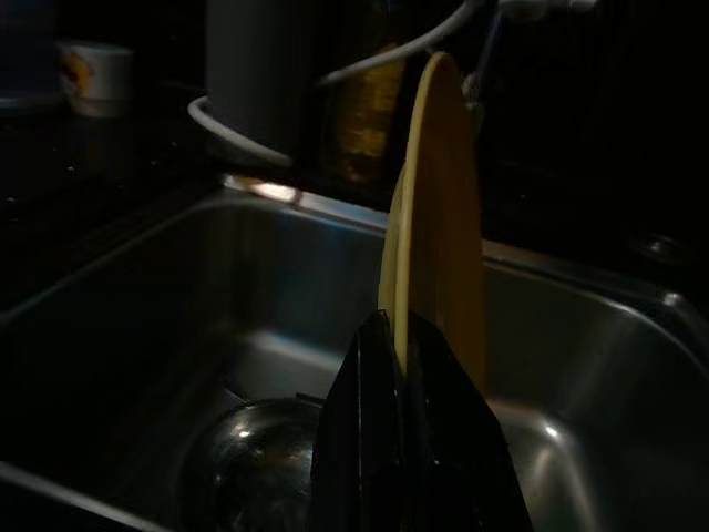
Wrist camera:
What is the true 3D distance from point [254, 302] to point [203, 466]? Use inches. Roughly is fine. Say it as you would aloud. eight inches
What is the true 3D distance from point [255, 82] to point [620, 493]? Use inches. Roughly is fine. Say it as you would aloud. twenty inches
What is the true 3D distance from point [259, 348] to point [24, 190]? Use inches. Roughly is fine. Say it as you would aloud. eleven inches
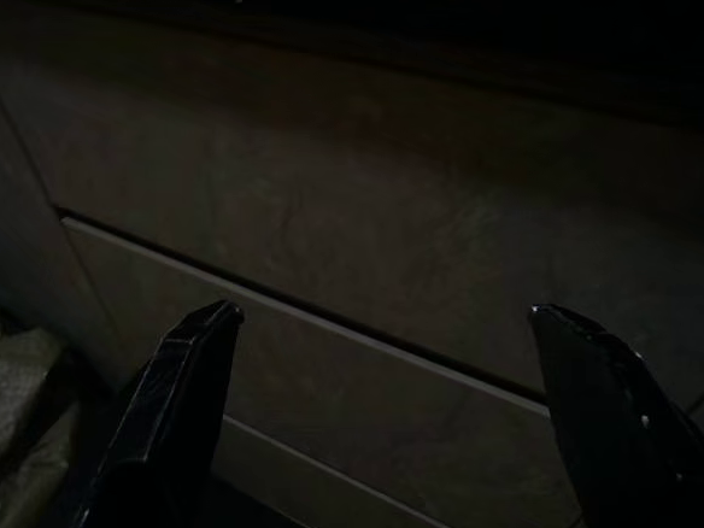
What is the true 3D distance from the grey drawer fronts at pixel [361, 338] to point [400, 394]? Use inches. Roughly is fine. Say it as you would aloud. two inches
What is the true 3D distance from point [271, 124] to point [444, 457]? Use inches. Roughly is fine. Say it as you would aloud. eleven inches
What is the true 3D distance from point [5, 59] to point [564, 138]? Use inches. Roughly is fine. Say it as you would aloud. fourteen inches
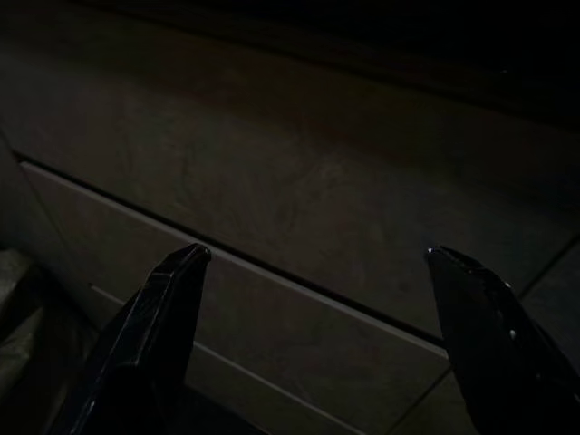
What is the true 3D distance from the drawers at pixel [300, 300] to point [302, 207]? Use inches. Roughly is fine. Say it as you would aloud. four inches
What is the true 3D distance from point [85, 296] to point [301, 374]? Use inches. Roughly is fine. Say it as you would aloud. sixteen inches
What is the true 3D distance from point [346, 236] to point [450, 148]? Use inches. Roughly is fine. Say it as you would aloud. four inches
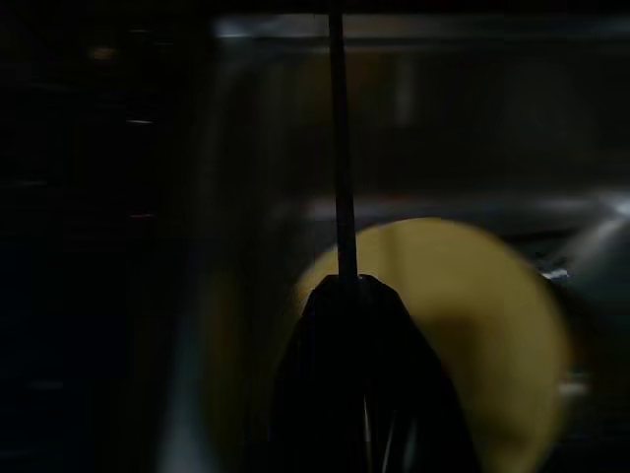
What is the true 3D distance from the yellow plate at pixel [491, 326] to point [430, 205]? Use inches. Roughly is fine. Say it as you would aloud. eight inches
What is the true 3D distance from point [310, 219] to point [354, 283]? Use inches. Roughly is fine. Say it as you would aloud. eleven inches
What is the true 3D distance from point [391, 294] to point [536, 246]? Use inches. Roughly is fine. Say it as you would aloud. fifteen inches
